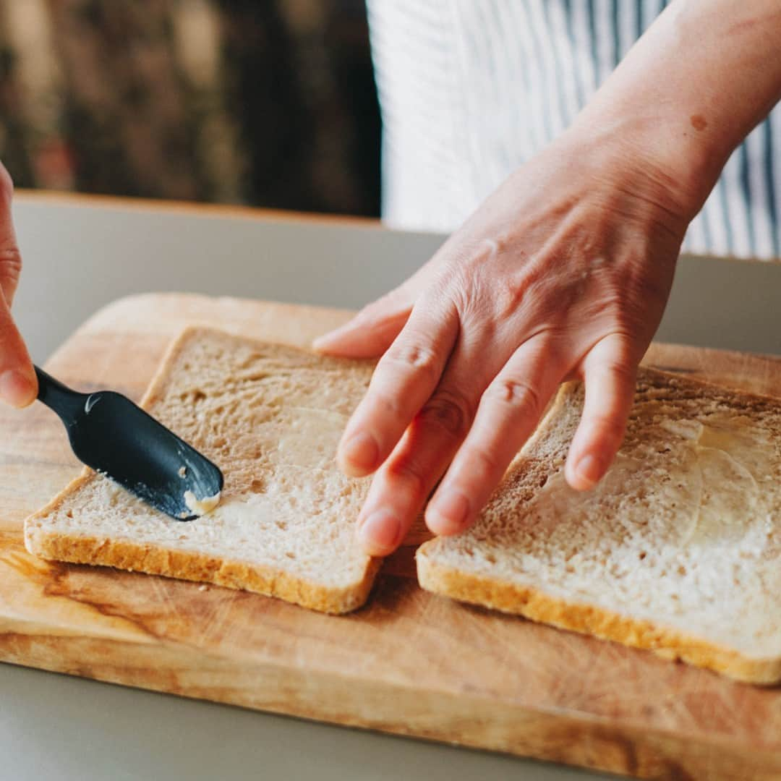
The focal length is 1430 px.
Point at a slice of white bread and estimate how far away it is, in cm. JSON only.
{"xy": [259, 471], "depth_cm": 45.6}
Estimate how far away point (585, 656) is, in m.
0.392
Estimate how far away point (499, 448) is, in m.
0.409
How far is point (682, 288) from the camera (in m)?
0.566
